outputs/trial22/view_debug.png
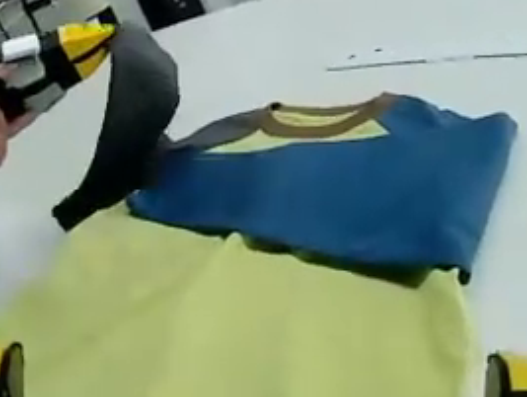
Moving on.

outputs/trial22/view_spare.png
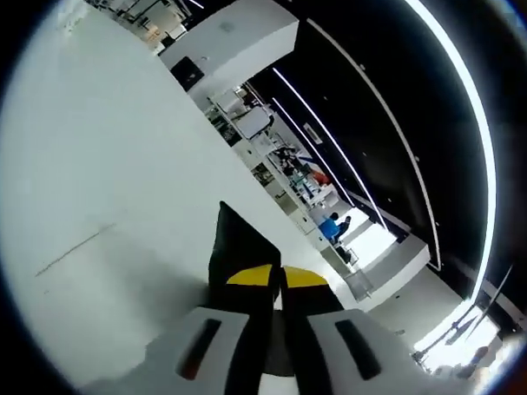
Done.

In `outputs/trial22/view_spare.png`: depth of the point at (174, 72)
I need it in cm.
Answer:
160.3 cm
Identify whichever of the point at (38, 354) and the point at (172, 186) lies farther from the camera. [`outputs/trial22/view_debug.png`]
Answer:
the point at (172, 186)
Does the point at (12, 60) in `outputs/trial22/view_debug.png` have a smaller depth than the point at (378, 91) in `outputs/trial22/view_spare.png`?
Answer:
yep
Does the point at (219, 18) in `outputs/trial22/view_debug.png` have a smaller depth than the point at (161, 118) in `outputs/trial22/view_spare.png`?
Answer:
nope
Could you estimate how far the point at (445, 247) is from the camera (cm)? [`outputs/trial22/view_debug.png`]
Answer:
19.1 cm
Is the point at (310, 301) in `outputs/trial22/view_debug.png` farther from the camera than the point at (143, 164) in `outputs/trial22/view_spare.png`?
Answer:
nope
